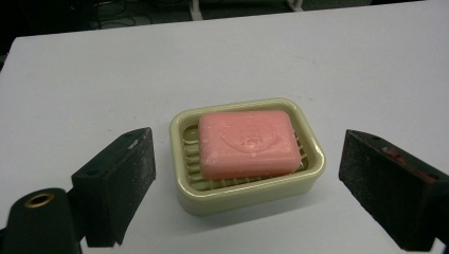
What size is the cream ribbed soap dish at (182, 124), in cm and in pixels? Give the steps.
Actual size ≈ 11.9 cm
Edges: (174, 165), (317, 143)
Apparent size = √((317 − 174)² + (165 − 143)²) = 145 px
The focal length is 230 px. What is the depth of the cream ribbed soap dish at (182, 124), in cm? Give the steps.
Distance = focal length × actual size / apparent size = 230 × 11.9 / 145 = 18.9 cm
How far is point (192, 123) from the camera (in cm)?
20.6
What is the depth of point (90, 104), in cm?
24.1
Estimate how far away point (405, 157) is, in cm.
7.0
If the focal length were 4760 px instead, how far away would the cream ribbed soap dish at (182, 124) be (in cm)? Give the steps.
Distance = focal length × actual size / apparent size = 4760 × 11.9 / 145 = 390.6 cm
